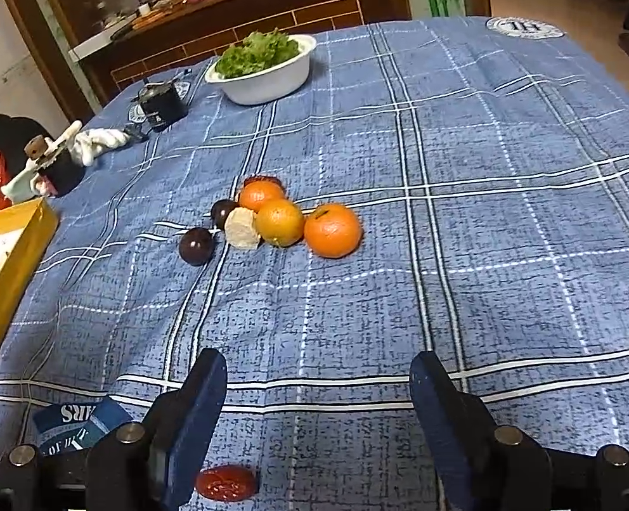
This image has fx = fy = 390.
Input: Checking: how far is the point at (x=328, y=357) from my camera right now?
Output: 208 millimeters
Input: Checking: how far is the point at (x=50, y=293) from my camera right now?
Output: 317 millimeters
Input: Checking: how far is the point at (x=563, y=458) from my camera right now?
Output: 65 millimeters
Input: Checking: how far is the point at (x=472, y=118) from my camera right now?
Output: 321 millimeters
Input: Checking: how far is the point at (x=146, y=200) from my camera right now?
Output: 371 millimeters
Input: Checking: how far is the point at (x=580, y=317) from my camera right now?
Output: 178 millimeters
